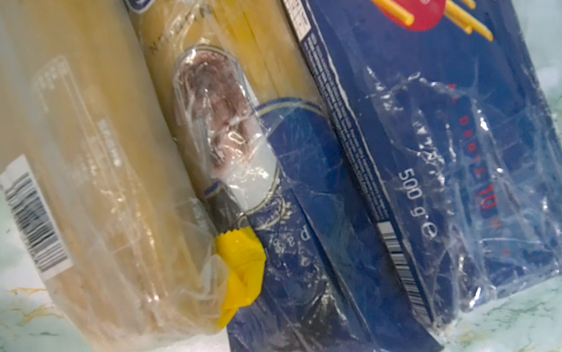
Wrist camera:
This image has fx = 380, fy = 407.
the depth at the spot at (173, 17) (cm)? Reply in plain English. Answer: Maybe 13.5 cm.
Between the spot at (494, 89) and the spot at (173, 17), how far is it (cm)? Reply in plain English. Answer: 10.8 cm or so.
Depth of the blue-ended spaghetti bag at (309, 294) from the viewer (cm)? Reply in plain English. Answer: 12.4 cm, roughly.
